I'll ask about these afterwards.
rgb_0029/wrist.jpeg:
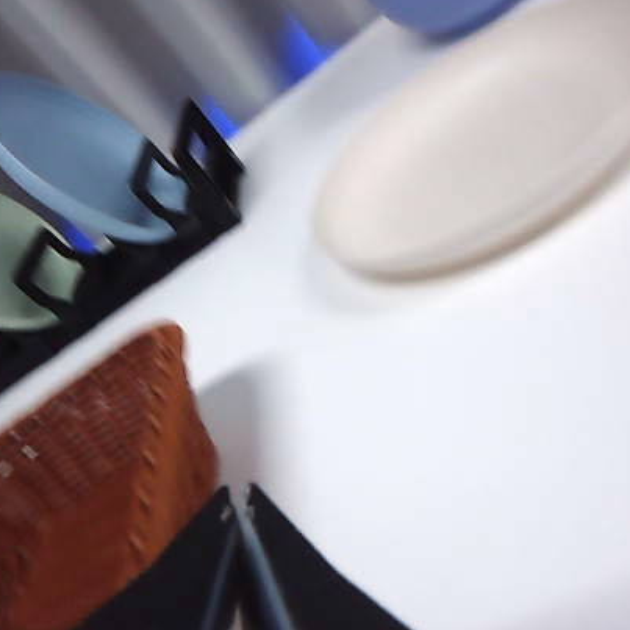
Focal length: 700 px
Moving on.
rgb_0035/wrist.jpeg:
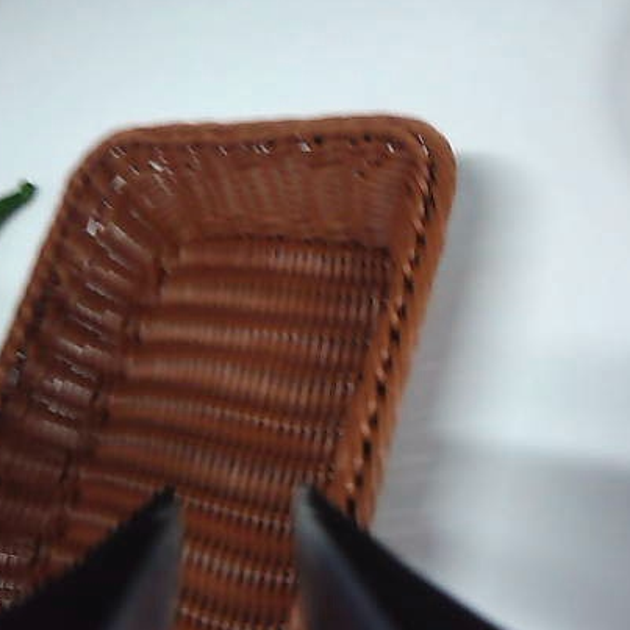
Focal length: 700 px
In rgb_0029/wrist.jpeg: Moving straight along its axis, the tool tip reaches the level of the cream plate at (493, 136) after 32.6 centimetres.
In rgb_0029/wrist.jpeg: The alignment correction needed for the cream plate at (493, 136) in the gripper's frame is 14.7 centimetres to the right and 4.9 centimetres up.
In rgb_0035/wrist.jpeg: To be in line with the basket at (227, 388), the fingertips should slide 0.6 centimetres to the left.
